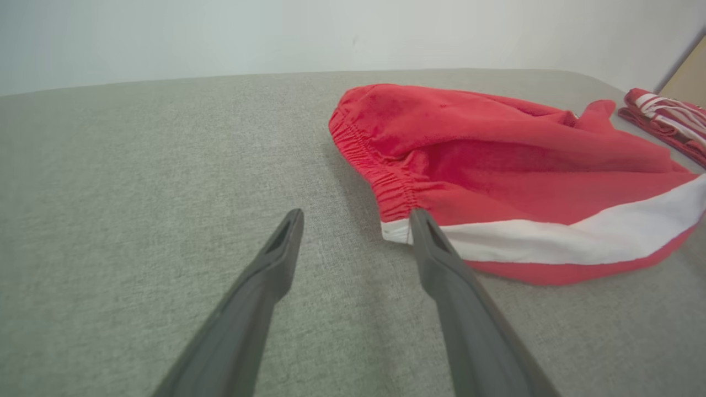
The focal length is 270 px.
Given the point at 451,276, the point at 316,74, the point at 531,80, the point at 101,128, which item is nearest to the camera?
the point at 451,276

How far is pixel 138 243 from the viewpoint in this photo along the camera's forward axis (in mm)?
140

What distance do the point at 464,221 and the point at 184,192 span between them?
0.552 ft

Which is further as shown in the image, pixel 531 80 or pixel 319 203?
pixel 531 80

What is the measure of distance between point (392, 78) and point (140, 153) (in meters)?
0.306

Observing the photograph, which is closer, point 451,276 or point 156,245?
point 451,276

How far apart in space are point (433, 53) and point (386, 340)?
626 millimetres

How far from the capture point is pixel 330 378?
115mm

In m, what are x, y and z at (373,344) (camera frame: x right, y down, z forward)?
(0.010, 0.064, 0.126)

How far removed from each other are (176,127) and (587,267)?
1.021 ft

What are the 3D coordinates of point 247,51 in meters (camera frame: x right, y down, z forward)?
(-0.184, -0.277, 0.455)

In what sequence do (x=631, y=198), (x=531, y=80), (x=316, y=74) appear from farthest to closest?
(x=531, y=80), (x=316, y=74), (x=631, y=198)

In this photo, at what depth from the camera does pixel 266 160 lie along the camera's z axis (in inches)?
7.67

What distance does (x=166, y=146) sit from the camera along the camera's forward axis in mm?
196

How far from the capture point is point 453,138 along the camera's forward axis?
146mm

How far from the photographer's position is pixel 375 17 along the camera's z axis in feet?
1.604

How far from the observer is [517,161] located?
0.531 feet

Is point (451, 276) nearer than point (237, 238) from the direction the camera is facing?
Yes

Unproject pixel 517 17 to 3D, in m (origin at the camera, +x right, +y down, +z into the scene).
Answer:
(0.375, -0.441, 0.586)

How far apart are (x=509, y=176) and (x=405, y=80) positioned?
0.248 m

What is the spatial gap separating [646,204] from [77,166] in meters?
0.396

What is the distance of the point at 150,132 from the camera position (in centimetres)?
20.8

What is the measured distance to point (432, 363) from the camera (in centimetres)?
12.5
